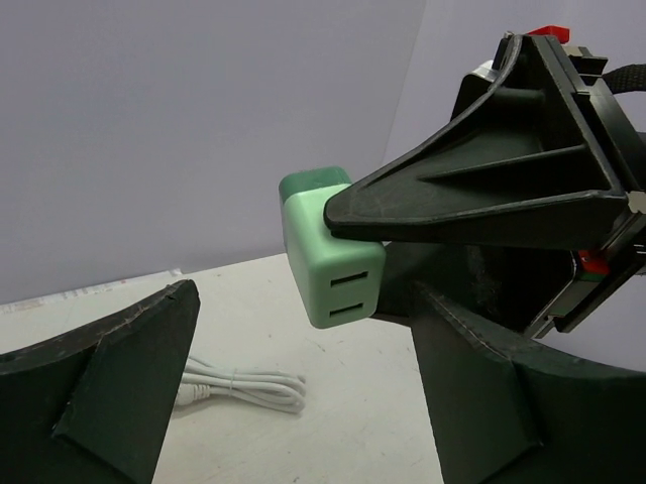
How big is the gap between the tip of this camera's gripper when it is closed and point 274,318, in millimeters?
432

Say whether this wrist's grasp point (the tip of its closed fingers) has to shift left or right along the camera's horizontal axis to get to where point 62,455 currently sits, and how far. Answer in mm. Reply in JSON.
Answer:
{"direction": "left", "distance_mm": 43}

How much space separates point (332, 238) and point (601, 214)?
0.239 ft

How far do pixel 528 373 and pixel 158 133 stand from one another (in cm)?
54.4

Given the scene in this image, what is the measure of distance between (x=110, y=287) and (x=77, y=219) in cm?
11.1

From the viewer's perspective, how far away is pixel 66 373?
0.245 feet

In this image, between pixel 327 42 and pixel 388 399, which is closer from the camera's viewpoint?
pixel 388 399

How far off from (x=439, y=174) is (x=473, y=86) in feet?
0.41

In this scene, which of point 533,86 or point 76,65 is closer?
point 533,86

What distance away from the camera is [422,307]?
130mm

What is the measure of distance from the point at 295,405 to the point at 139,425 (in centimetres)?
34.7

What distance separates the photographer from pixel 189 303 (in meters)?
0.14

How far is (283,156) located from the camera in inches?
26.18

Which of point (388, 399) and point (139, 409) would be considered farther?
point (388, 399)

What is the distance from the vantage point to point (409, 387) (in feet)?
1.63

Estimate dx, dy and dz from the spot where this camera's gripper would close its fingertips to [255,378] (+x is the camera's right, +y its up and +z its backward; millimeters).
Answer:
(-58, -125, -272)

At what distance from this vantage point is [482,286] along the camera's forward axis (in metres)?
0.16

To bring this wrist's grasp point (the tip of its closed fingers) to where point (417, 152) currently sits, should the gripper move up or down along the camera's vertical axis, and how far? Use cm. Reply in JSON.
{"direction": "up", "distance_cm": 4.8}

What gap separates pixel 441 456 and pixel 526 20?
26.33 inches

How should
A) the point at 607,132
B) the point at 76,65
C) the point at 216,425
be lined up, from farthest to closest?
the point at 76,65, the point at 216,425, the point at 607,132

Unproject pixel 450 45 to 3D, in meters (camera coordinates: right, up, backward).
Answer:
(0.231, 0.341, -0.671)

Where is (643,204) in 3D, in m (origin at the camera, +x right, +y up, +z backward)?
(0.091, 0.012, -0.109)

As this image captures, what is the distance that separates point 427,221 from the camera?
0.376ft

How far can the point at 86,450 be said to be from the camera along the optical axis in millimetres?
81

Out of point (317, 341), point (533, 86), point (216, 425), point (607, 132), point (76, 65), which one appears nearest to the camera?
point (607, 132)

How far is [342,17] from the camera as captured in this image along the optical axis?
0.60m

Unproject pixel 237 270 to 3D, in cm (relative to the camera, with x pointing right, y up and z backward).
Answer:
(-12.9, -4.2, -66.2)
